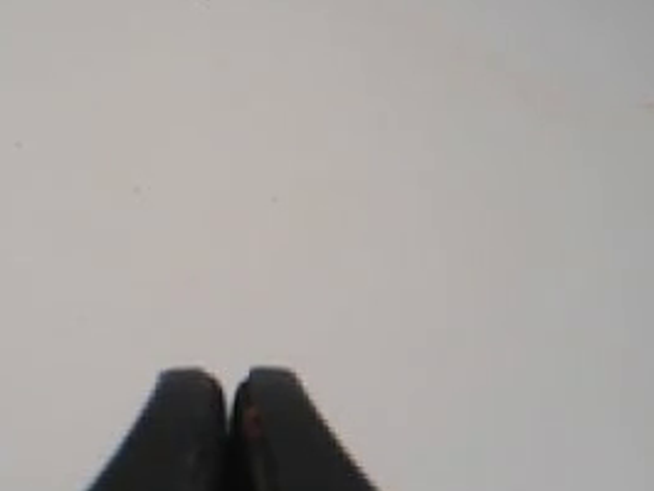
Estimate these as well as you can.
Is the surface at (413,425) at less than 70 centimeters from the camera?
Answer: Yes.
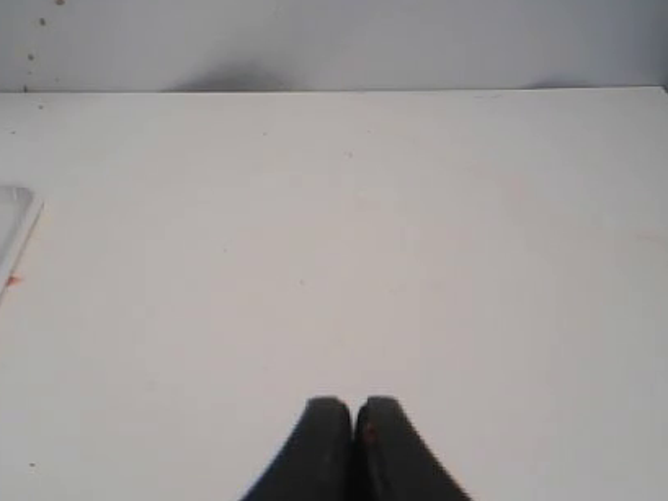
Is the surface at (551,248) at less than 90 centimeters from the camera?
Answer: Yes.
